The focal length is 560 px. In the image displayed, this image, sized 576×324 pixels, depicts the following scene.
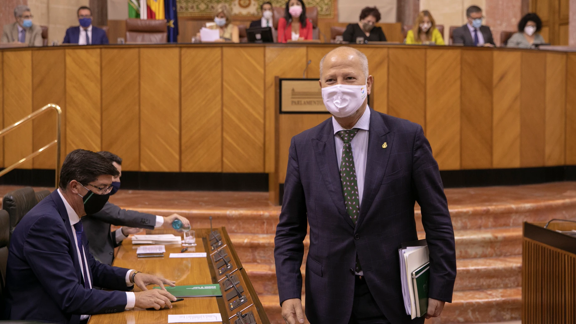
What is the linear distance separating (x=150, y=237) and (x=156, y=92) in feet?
11.4

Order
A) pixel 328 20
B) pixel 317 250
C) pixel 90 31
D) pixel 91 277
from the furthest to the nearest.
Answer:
pixel 328 20 > pixel 90 31 > pixel 91 277 > pixel 317 250

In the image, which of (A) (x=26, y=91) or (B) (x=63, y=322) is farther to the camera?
(A) (x=26, y=91)

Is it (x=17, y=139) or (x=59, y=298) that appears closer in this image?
(x=59, y=298)

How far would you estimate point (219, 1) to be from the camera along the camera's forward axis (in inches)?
434

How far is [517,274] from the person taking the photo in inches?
172

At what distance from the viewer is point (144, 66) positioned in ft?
20.6

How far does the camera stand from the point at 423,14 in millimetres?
6901

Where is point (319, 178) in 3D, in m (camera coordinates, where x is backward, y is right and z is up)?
(-1.84, 0.10, -0.05)

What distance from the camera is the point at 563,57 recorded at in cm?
714

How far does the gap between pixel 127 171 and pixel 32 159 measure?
3.93 feet

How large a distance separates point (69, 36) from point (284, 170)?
393 cm

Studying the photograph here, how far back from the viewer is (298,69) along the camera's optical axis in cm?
608

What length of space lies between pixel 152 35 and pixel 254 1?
3.88 m

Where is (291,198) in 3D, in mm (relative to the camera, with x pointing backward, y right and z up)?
(-1917, 13, -124)

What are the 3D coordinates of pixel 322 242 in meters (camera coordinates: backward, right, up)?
(-1.83, 0.11, -0.26)

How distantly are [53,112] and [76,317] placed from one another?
495 cm

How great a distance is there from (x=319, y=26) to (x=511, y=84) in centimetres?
395

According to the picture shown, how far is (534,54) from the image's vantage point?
6801 millimetres

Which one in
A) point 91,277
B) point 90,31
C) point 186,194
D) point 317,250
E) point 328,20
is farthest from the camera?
point 328,20

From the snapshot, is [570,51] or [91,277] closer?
[91,277]

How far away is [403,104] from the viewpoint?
6317 mm

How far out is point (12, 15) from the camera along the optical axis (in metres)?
9.14
